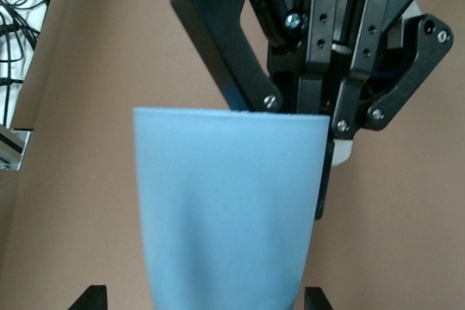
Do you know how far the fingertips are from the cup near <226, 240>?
0.045 m
